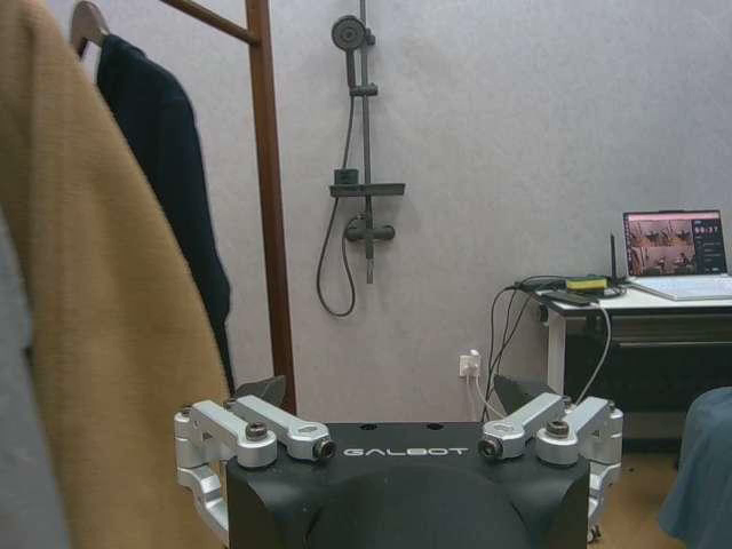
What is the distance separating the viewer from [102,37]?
57.7 centimetres

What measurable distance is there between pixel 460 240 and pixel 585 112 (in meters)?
0.662

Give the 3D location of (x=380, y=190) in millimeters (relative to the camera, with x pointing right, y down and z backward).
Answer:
(42, -326, -1640)

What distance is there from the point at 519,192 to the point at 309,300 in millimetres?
934

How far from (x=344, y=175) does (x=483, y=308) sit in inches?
29.84

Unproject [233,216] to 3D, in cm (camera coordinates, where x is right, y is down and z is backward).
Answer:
(-54.3, -25.5, -180.7)

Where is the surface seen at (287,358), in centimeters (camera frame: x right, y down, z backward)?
(-19.0, 18.4, -105.3)

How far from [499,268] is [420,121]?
25.49 inches

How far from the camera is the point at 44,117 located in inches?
13.77

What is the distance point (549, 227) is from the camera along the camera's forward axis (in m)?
1.749

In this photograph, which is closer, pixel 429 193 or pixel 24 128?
pixel 24 128

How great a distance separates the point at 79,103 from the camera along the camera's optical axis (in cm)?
36.7

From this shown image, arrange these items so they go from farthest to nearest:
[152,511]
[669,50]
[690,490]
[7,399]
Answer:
[669,50], [690,490], [152,511], [7,399]

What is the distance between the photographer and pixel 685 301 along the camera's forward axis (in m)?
1.292

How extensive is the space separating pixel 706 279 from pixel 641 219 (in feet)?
0.946

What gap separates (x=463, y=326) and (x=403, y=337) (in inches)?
9.85

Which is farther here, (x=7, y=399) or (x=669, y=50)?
(x=669, y=50)

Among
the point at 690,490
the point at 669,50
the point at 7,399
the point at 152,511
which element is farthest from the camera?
the point at 669,50

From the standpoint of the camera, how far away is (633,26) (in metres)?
1.623

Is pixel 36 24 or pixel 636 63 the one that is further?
pixel 636 63

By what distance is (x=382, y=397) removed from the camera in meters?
1.892

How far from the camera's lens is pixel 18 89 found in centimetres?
35.3

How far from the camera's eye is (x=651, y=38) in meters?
1.625
